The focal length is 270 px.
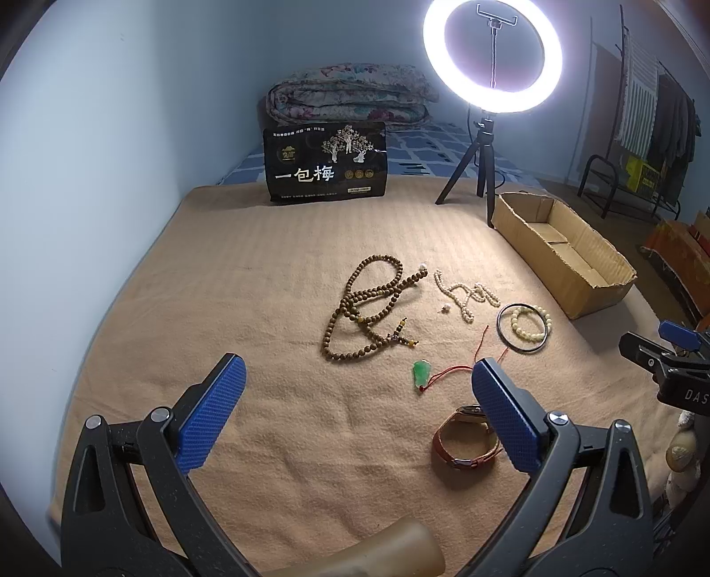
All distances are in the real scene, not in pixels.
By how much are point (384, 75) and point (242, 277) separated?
3.365 ft

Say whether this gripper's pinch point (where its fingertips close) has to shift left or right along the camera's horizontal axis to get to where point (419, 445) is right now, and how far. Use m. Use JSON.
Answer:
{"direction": "right", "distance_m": 0.055}

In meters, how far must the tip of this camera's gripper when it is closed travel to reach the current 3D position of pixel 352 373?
0.138

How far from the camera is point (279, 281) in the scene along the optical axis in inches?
13.87

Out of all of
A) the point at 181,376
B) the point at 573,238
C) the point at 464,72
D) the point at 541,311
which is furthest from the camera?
the point at 573,238

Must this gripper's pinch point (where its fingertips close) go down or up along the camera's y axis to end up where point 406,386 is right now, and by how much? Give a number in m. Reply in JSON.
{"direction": "down", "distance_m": 0.066}

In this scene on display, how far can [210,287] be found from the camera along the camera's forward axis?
1.126ft

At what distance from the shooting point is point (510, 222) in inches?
15.46

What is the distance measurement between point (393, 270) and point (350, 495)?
278 millimetres

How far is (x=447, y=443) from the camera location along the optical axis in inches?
7.85

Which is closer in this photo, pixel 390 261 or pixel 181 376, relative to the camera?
pixel 181 376

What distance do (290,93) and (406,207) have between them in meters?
0.838

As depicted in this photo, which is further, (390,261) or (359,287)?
(390,261)

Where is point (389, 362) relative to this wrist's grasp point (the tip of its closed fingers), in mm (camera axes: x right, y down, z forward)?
(34, 47, 133)

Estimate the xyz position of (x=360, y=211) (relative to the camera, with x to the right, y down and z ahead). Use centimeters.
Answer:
(0.8, -12.4, 48.9)

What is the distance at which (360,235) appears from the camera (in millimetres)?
433

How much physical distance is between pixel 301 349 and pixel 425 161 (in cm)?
71.0

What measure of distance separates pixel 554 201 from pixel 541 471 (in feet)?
1.903

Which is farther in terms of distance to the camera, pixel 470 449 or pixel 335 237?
pixel 335 237

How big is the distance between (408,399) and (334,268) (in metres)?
0.203

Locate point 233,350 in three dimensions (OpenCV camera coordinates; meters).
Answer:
(-0.135, 0.077, 0.272)

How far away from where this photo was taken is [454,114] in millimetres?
1397

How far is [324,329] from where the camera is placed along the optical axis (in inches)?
11.62

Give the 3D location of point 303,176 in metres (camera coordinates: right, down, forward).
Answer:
(-0.099, -0.196, 0.484)

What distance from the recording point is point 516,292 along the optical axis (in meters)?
0.332

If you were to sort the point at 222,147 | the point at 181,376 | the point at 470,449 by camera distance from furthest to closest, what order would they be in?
the point at 222,147 → the point at 181,376 → the point at 470,449

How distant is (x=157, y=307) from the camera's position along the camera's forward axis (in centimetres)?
31.1
